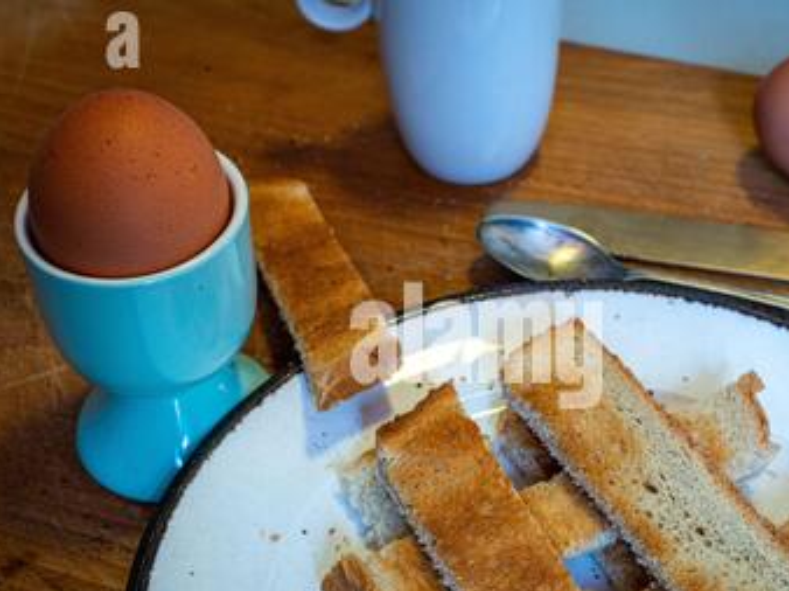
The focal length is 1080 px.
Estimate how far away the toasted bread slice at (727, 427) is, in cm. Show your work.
Edge pixels: (713, 392), (747, 478)
True size ≈ 2.1 cm
Size in the image = √((747 − 713)² + (478 − 392)²) = 92 px
Distance = focal length × true size / size in the image = 1080 × 2.1 / 92 = 24.7 cm
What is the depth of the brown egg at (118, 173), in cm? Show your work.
Edge pixels: (27, 184), (230, 184)
True size ≈ 4.0 cm
Size in the image = 230 − 27 = 203 px
Distance = focal length × true size / size in the image = 1080 × 4.0 / 203 = 21.3 cm
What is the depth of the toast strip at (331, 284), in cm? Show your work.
Edge pixels: (280, 181), (367, 389)
True size ≈ 6.0 cm
Size in the image = √((367 − 280)² + (389 − 181)²) = 225 px
Distance = focal length × true size / size in the image = 1080 × 6.0 / 225 = 28.8 cm
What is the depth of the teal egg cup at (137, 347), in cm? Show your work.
Edge pixels: (219, 152), (135, 500)
True size ≈ 7.9 cm
Size in the image = √((219 − 135)² + (500 − 152)²) = 358 px
Distance = focal length × true size / size in the image = 1080 × 7.9 / 358 = 23.8 cm
